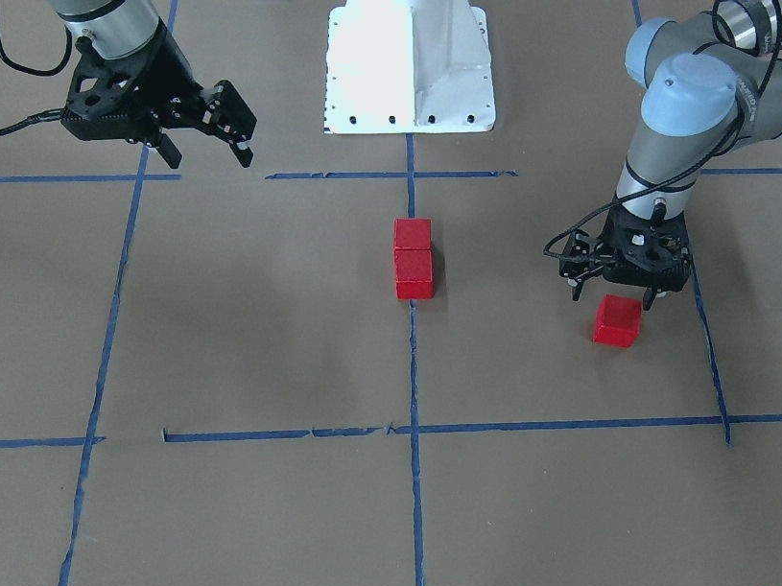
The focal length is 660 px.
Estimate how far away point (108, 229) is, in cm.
93.5
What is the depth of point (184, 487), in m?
0.79
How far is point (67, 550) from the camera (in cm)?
75.6
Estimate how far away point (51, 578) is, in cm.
74.8
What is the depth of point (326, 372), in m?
0.86
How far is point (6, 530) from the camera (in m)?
0.77
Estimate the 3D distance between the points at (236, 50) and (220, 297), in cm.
45.8
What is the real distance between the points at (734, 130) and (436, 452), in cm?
48.4
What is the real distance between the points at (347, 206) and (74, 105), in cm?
41.7
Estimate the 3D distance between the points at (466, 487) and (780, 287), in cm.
53.6
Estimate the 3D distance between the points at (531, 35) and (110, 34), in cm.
74.1
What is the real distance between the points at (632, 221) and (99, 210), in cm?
74.4
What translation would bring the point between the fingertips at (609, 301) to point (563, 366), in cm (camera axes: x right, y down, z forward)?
-5.6, 8.5, 2.5
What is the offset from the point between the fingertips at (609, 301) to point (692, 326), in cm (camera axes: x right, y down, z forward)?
12.8, 3.0, 6.0
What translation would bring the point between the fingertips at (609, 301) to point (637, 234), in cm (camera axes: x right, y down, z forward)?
-0.3, -6.2, -14.4
